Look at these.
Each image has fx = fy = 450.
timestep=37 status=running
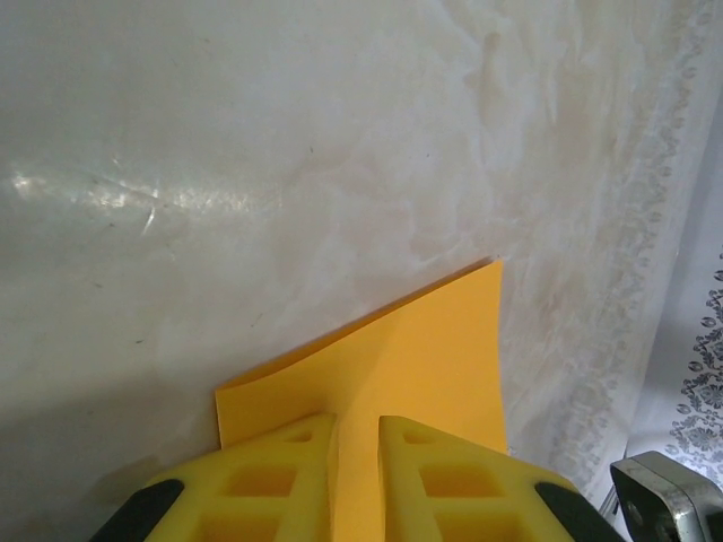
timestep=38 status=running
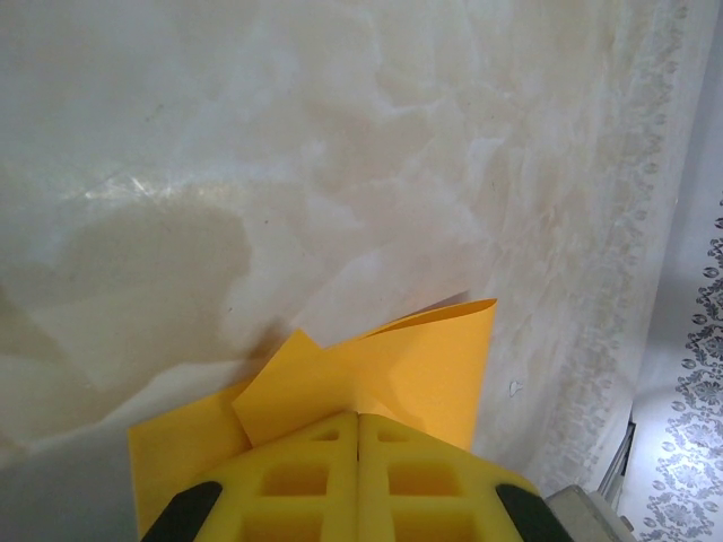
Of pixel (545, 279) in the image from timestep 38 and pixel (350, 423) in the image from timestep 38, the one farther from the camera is pixel (545, 279) in the image from timestep 38.
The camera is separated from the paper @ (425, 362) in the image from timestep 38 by 11 centimetres.
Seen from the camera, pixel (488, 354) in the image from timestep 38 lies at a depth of 15 centimetres.
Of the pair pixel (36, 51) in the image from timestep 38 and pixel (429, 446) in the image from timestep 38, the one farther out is pixel (429, 446) in the image from timestep 38.
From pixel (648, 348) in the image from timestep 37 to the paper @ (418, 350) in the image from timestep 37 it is 50 centimetres.
